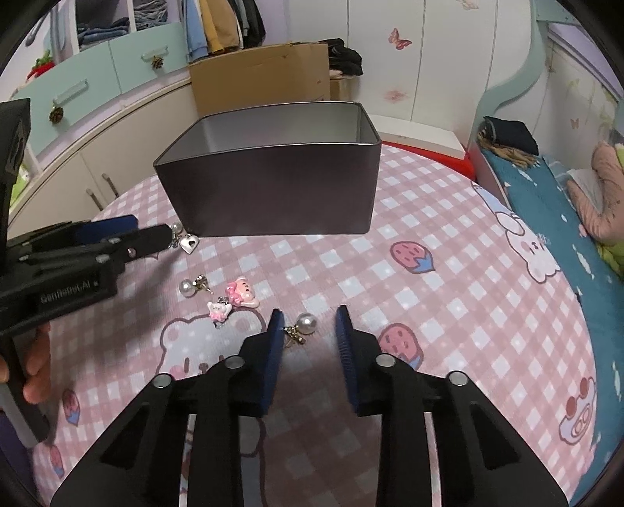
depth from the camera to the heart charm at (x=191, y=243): 6.7in.
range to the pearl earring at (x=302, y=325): 4.8in.
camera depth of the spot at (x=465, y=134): 41.7in.
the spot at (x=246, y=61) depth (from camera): 21.3in.
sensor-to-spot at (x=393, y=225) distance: 6.7in.
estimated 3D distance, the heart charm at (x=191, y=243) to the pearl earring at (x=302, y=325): 4.3in.
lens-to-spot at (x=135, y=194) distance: 9.1in.
